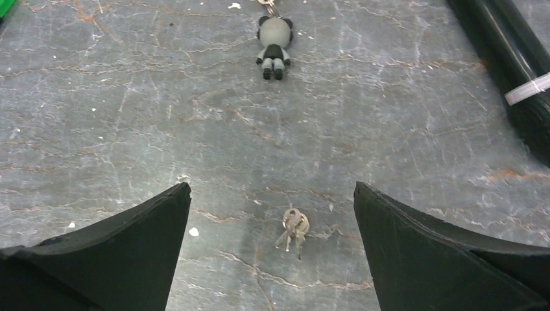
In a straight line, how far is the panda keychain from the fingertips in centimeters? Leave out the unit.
14.5
